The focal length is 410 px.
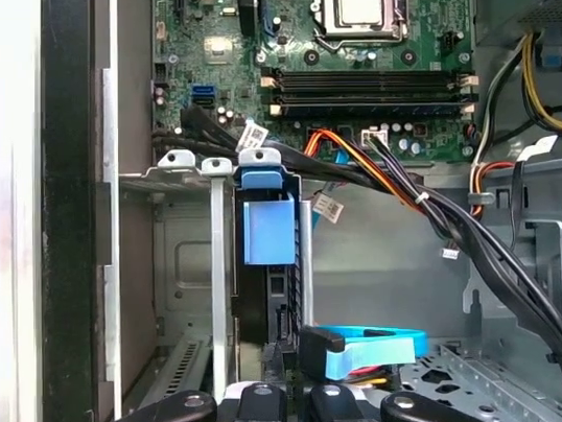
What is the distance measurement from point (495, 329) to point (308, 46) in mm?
251

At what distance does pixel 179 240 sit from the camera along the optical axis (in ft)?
1.044

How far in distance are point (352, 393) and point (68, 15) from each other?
16.2 centimetres

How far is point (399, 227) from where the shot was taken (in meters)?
0.334

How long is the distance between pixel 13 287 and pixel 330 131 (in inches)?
10.76

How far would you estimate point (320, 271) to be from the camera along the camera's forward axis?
1.079 feet

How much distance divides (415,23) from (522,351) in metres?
0.247

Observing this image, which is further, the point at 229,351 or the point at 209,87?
the point at 209,87

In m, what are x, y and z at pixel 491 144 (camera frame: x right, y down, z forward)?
(0.159, -0.050, 0.315)

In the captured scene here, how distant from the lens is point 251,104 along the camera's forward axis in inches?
12.10

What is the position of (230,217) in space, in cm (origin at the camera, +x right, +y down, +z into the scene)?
(-2.2, 0.3, 18.1)

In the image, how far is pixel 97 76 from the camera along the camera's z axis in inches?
5.99

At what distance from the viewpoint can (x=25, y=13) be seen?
0.314 metres

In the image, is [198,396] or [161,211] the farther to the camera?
[161,211]

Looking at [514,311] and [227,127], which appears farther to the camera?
[227,127]

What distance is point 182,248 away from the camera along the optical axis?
12.53 inches

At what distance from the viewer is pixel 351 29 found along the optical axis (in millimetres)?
309

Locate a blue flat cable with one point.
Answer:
(374, 346)
